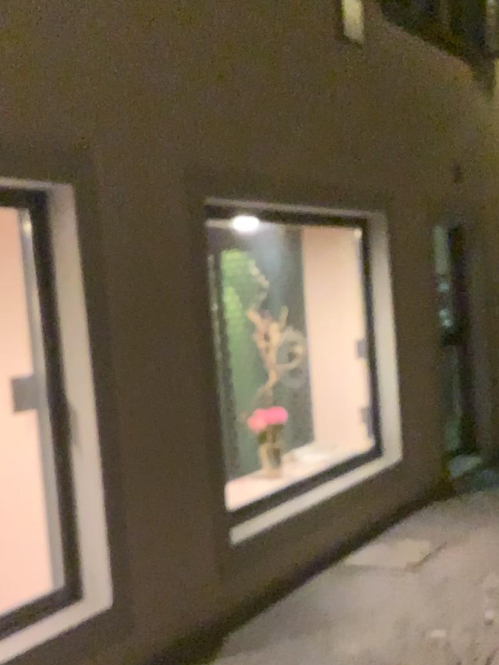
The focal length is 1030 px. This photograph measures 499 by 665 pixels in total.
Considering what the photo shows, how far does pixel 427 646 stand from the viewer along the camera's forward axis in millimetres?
4301

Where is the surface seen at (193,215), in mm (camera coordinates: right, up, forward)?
(-268, 555, 4955)

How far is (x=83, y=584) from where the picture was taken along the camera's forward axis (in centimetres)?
418

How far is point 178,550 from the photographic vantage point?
4.71m

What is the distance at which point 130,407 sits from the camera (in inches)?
178

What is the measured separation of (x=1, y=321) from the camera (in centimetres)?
432

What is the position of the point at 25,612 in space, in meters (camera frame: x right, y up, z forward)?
(-0.87, -1.10, 4.03)

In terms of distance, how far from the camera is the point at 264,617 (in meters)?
4.85

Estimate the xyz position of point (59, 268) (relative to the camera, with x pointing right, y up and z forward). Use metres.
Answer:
(-0.76, 0.26, 4.19)

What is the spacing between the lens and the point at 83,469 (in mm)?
4180

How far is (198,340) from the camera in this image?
4.89 m

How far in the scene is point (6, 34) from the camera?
12.6ft
